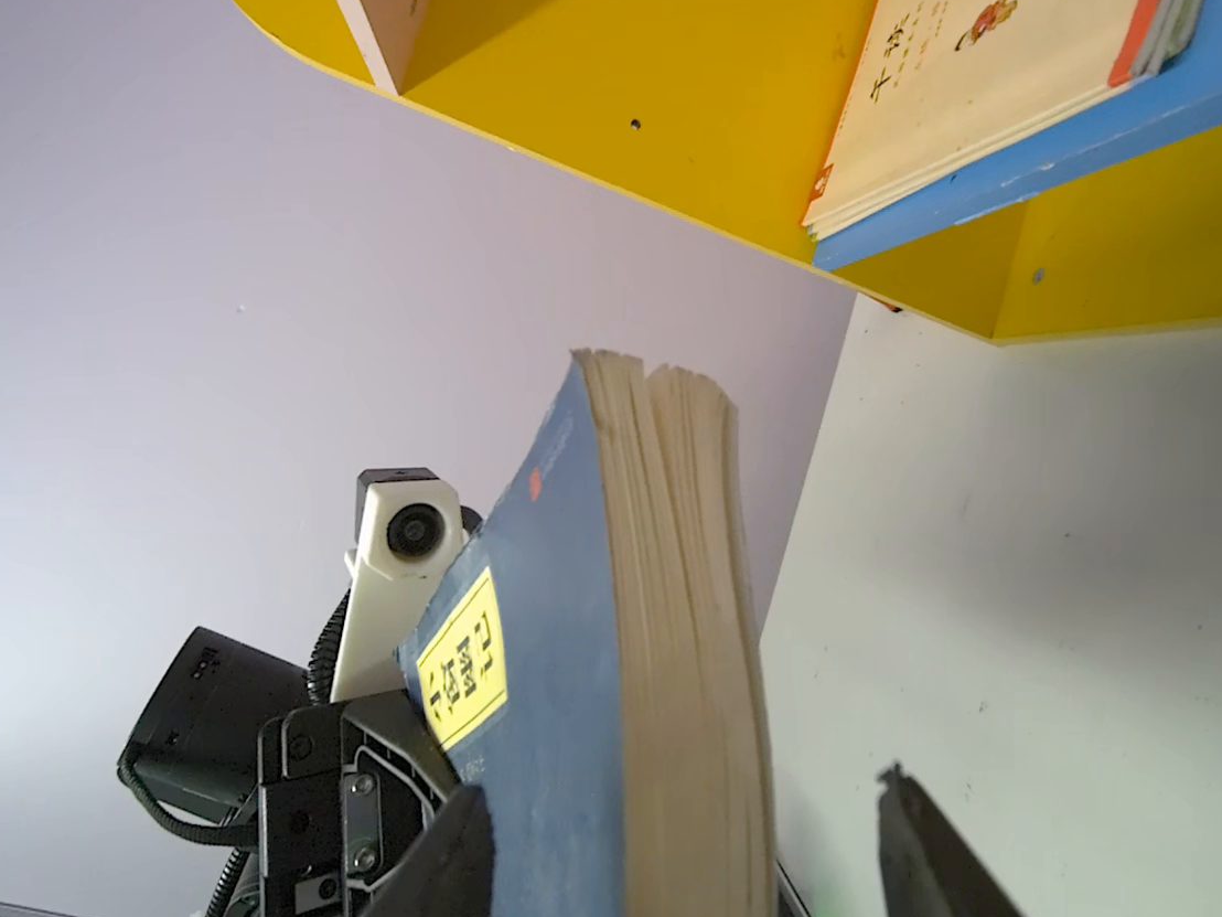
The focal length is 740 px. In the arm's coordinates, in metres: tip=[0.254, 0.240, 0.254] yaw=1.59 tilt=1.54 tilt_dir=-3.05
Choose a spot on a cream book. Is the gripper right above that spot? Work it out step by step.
Cream book: at (1039, 1)
Going straight down, the gripper lands at: (680, 825)
Error right in the picture ≈ 0.109 m
Error up in the picture ≈ 0.241 m
Picture right, in the arm's axes = (cos(yaw), sin(yaw)) = (cos(1.59), sin(1.59)) = (-0.019, 1.000)
Picture up, in the arm's axes = (-sin(yaw), cos(yaw)) = (-1.000, -0.019)
Move = error right × picture right + error up × picture up = 0.109 × (-0.019, 1.000) + 0.241 × (-1.000, -0.019) = (-0.243, 0.104) m
Goal = tip + move = (0.254, 0.240) + (-0.243, 0.104) = (0.011, 0.344) m
Length of the move = √((-0.243)² + 0.104²) = 0.264 m
Lined up (within 0.02 m)? 0.264 ≥ 0.02, so no
